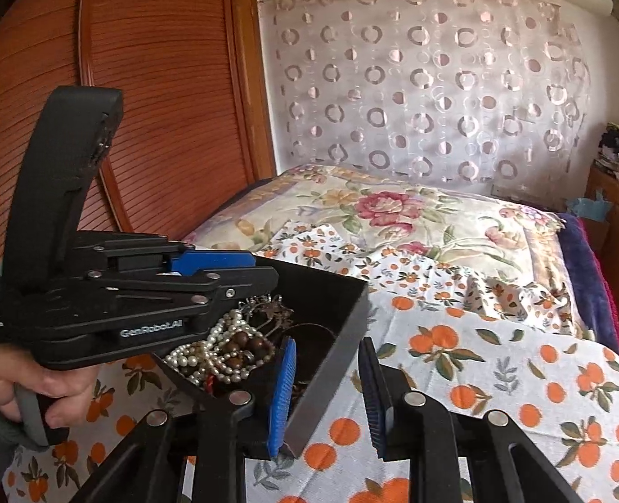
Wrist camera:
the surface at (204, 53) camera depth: 0.89 m
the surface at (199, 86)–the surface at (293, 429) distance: 1.21 m
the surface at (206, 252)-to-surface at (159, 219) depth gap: 0.76 m
